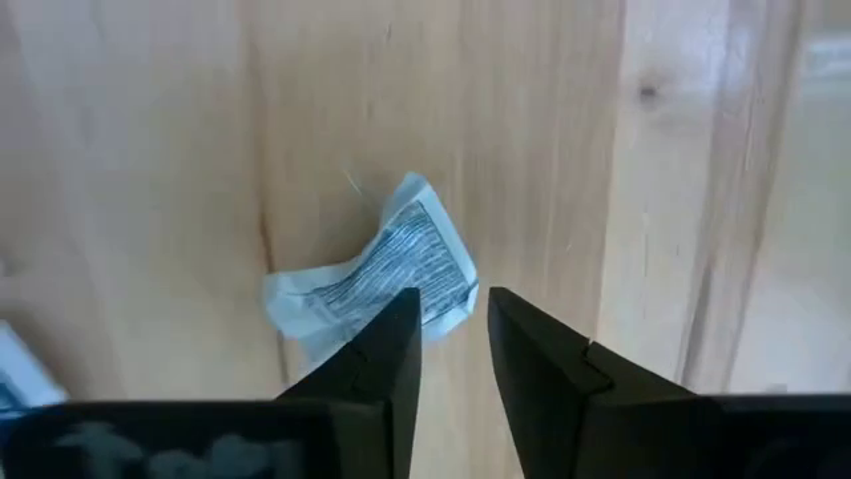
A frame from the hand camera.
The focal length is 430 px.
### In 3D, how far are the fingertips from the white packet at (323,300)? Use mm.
The fingertips are 36 millimetres from the white packet at (323,300).

